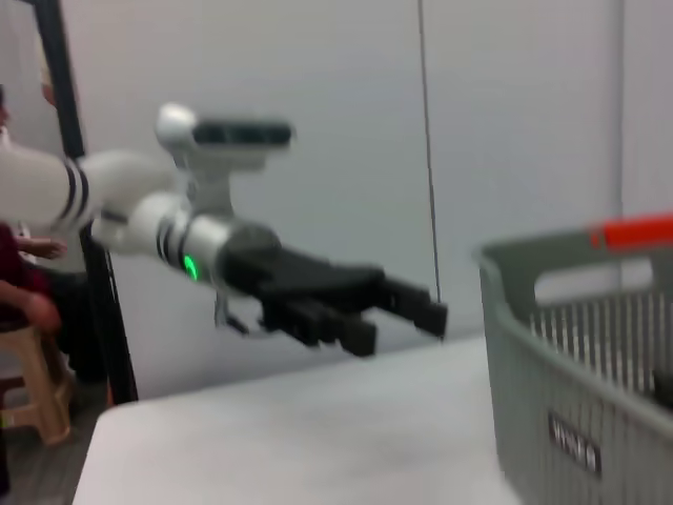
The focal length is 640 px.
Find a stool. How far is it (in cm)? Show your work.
Position in the image: (47, 381)
Endpoints: (36, 330), (36, 427)
Span in pixels = 427 - 330 = 97 px
True span ≈ 34.6 cm
Depth = focal length · true span / span in pixels = 640 · 34.6 / 97 = 228.3 cm
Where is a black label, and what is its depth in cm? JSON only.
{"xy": [585, 452], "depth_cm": 37.0}
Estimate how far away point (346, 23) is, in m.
0.722
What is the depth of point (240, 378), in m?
0.804
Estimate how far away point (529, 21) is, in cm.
75.4
